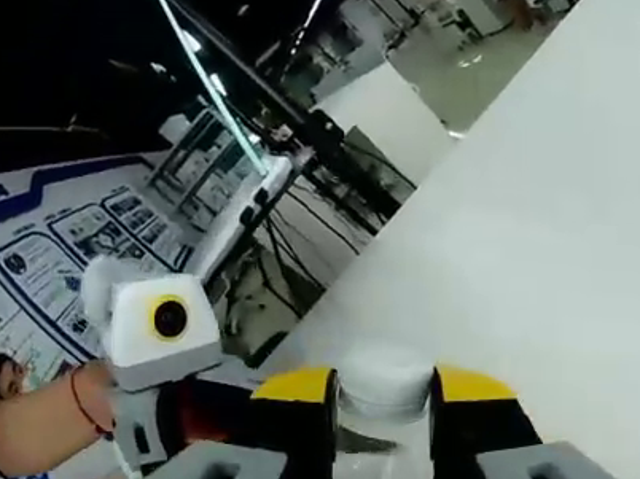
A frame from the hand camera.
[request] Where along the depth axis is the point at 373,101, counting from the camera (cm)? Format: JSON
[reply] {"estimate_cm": 167.7}
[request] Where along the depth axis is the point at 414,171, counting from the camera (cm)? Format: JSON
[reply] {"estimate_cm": 182.4}
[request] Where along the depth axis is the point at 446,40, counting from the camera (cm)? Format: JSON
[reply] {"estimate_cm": 380.9}
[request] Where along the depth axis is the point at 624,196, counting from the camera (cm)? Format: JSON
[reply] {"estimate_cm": 15.7}
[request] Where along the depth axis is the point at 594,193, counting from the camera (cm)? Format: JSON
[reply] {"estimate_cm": 18.1}
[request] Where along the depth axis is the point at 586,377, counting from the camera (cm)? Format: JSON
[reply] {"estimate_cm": 12.2}
